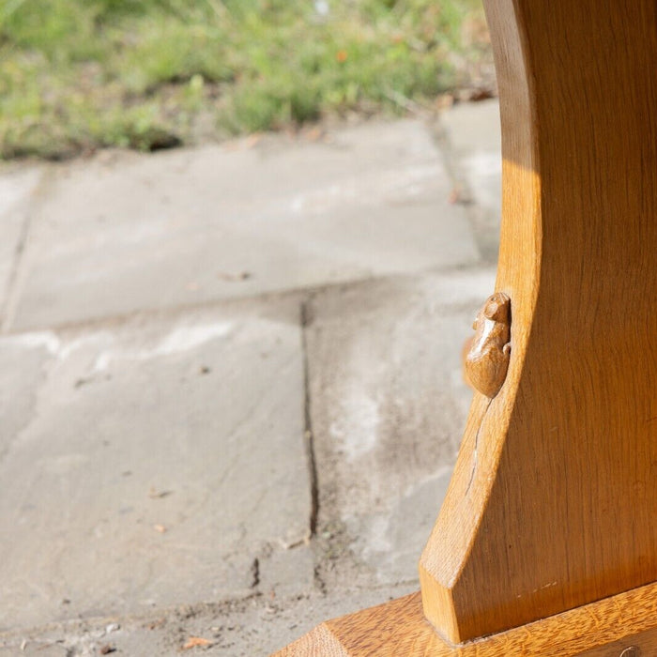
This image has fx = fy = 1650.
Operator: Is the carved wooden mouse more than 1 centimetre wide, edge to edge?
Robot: yes
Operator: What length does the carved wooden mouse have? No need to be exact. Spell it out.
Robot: six centimetres
